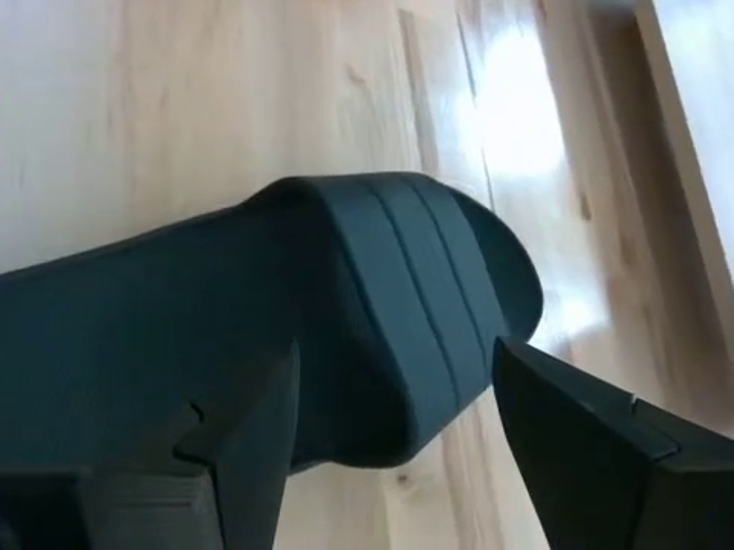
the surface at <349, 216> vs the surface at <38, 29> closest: surface at <349, 216>
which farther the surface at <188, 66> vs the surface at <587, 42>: surface at <587, 42>
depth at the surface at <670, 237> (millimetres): 358
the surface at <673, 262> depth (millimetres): 353
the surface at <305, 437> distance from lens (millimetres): 151
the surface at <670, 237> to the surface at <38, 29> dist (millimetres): 386
